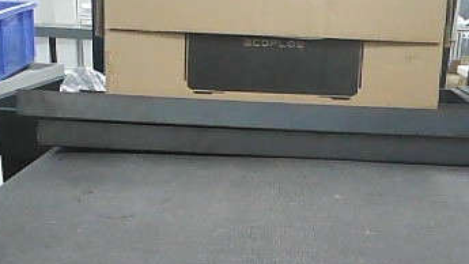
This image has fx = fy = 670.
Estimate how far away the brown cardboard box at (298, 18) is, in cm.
88.7
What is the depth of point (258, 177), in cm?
83.2
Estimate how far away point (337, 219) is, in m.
0.693
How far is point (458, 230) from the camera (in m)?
0.678
